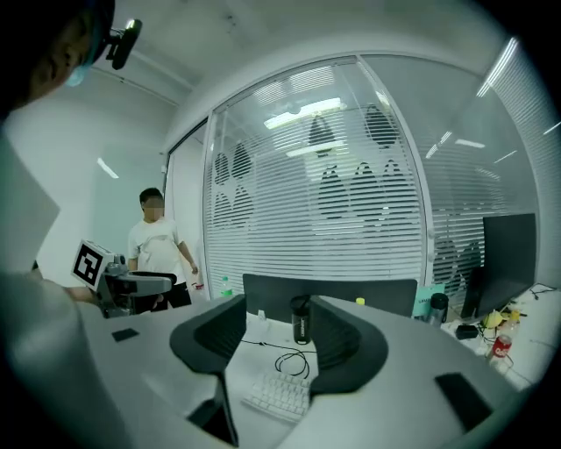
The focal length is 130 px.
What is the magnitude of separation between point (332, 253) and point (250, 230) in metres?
0.457

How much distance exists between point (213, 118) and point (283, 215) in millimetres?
1095

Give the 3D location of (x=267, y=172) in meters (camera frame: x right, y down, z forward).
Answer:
(-0.074, -0.321, 0.713)

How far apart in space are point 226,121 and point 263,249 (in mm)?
1044

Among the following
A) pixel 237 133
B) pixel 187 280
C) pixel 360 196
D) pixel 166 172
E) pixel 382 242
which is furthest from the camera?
pixel 187 280

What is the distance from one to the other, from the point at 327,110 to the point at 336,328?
88.9cm

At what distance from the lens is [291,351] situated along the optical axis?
39.6cm

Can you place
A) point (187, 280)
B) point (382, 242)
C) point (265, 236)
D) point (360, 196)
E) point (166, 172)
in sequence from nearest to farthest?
point (382, 242)
point (360, 196)
point (265, 236)
point (166, 172)
point (187, 280)

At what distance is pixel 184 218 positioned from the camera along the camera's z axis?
1.684 meters

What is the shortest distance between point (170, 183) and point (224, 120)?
45.30 inches

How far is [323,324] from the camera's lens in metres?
0.080

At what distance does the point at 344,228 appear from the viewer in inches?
21.41

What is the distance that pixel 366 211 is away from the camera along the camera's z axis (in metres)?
0.506

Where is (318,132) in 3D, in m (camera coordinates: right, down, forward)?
(0.198, -0.504, 0.591)

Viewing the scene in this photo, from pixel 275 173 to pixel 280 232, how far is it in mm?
328

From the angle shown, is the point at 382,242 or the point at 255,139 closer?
the point at 382,242

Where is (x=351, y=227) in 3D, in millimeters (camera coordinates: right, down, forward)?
(303, -6, 531)

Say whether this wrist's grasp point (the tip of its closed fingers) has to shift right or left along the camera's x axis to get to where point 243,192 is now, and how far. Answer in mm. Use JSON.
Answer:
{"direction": "left", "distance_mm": 225}

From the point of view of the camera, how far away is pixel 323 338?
7.6 cm

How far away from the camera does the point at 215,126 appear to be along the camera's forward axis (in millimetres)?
891

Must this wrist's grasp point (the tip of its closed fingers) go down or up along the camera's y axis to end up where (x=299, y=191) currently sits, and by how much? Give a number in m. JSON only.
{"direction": "up", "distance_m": 0.238}

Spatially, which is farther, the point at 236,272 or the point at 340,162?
the point at 236,272

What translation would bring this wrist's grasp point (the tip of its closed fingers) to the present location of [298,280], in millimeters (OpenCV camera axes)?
(82, 166, 435)

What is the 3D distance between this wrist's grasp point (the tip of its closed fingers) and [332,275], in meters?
0.519

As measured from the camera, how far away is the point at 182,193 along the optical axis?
1659mm

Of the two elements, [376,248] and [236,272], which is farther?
[236,272]

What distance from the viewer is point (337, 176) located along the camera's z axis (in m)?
0.565
